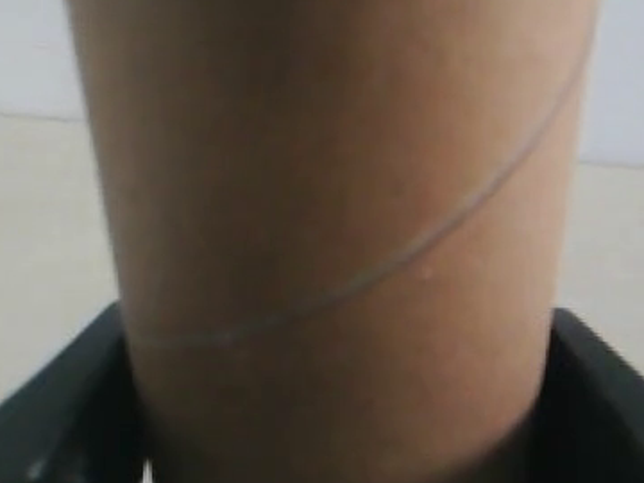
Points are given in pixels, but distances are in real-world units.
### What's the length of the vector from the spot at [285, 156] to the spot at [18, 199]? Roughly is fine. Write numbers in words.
Forty-two centimetres.

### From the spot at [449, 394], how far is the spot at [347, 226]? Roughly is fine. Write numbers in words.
Two centimetres.

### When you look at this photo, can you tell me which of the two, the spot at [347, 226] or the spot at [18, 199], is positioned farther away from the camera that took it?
The spot at [18, 199].

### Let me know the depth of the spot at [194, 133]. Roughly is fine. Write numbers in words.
Seven centimetres.

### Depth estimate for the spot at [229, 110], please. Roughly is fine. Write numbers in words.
Seven centimetres.

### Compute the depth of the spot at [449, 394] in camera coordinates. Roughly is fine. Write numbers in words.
Nine centimetres.

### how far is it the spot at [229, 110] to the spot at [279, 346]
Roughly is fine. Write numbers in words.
Two centimetres.

